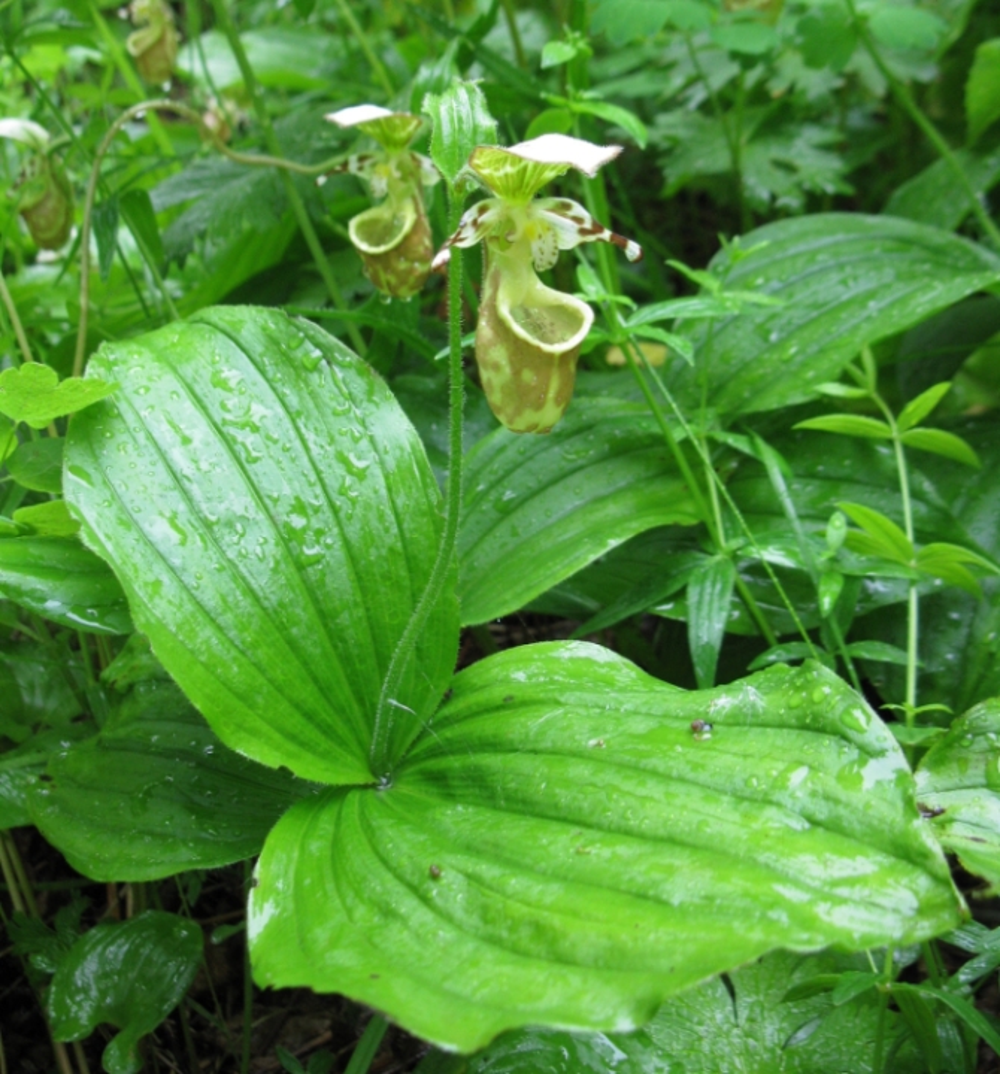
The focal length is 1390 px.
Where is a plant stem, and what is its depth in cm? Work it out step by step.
Position in the image: (451, 515)
Endpoints: (379, 774), (460, 202)
Span in pixels = √((460 - 379)² + (774 - 202)²) = 578 px
Physical span ≈ 12.2 cm
Depth = focal length · physical span / span in pixels = 1390 · 12.2 / 578 = 29.3 cm
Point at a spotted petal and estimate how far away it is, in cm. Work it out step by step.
Position in the image: (570, 230)
Endpoints: (533, 223), (641, 246)
Span in pixels = √((641 - 533)² + (246 - 223)²) = 110 px
Physical span ≈ 2.3 cm
Depth = focal length · physical span / span in pixels = 1390 · 2.3 / 110 = 29.1 cm
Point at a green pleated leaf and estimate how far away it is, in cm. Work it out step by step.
Position in the image: (596, 846)
Endpoints: (250, 912), (912, 792)
Span in pixels = √((912 - 250)² + (912 - 792)²) = 673 px
Physical span ≈ 12.5 cm
Depth = focal length · physical span / span in pixels = 1390 · 12.5 / 673 = 25.8 cm
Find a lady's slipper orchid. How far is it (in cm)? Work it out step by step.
Position in the image: (512, 281)
Endpoints: (524, 430), (539, 137)
Span in pixels = √((539 - 524)² + (430 - 137)²) = 293 px
Physical span ≈ 6.1 cm
Depth = focal length · physical span / span in pixels = 1390 · 6.1 / 293 = 28.9 cm
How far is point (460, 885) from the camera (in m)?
0.26
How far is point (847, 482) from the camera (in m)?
0.38
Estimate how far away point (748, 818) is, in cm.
25.5
